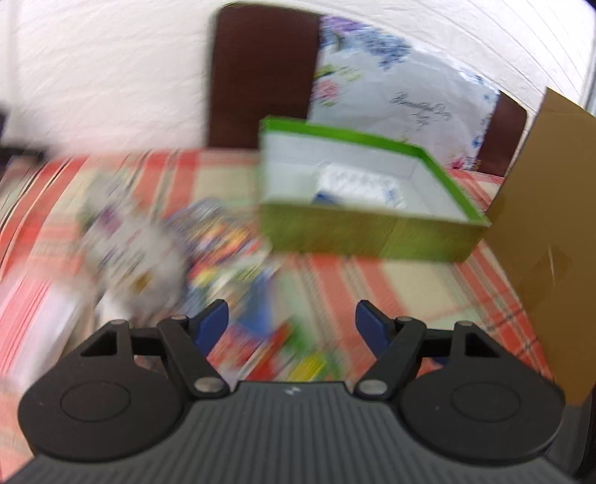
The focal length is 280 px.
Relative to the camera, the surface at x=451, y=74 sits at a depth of 417 millimeters.
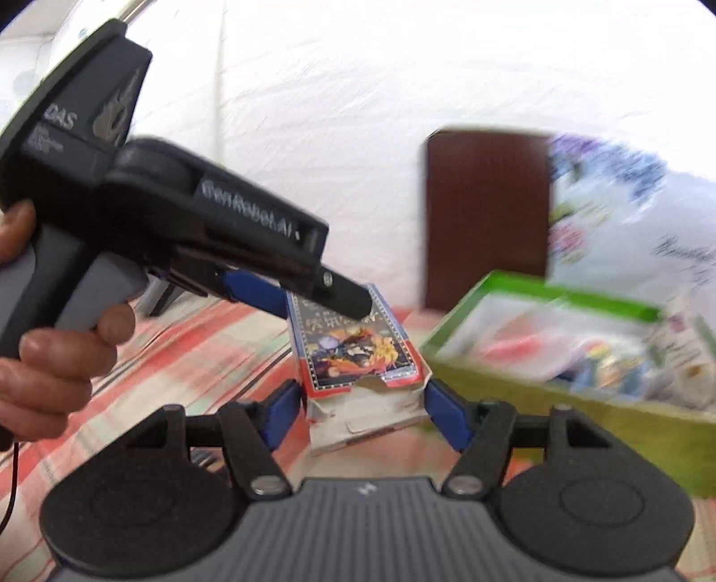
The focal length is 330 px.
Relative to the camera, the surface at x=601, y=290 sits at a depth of 353 millimeters.
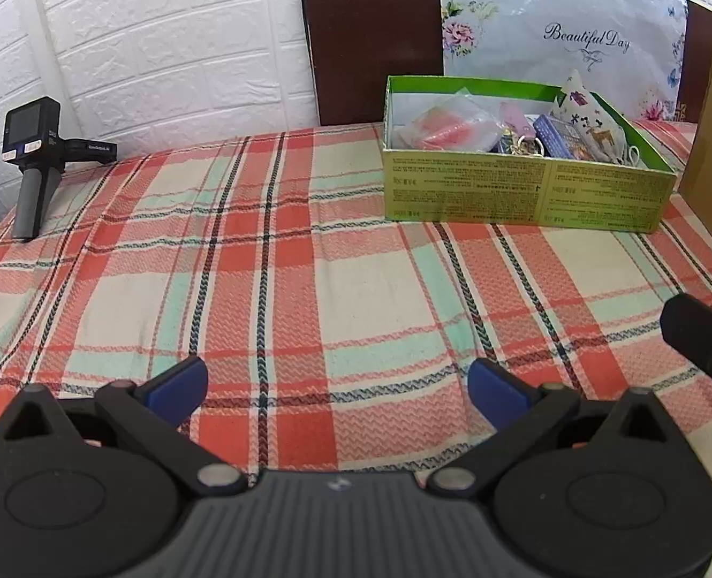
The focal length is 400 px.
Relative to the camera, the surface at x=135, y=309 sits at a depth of 283 millimeters.
